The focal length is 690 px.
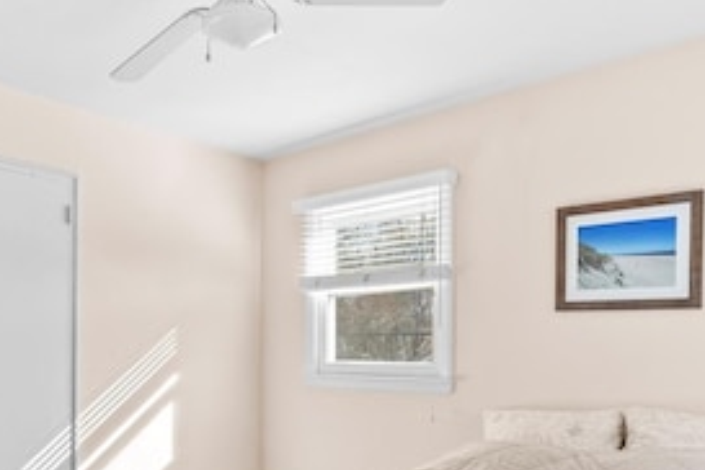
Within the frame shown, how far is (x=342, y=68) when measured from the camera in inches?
132

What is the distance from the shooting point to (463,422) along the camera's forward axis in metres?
3.54

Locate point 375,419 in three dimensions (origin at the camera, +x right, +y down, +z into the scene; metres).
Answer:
(0.12, 1.07, 3.89)

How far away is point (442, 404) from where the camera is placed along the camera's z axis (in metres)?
3.64

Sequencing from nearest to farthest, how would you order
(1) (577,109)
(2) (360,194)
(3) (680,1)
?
(3) (680,1)
(1) (577,109)
(2) (360,194)

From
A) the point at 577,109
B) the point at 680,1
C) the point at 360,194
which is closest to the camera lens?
the point at 680,1

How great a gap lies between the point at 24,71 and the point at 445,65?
1.93 metres

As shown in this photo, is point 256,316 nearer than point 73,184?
No

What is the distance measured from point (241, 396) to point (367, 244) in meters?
1.30

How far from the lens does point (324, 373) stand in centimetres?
419

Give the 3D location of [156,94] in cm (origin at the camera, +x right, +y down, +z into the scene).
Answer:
(-101, -68, 357)

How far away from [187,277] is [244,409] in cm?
96

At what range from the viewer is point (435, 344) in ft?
12.2

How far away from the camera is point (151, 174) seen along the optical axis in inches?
160

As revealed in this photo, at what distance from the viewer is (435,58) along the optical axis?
329 cm

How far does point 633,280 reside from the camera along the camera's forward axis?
10.3 ft

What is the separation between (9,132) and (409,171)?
2095mm

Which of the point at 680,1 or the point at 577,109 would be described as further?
the point at 577,109

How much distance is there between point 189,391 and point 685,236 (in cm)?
272

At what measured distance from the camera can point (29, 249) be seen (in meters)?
3.38

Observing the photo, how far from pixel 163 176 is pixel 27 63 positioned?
1.12 m

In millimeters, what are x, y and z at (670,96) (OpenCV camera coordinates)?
(1295, -532, 3221)

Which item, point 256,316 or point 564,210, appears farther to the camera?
point 256,316
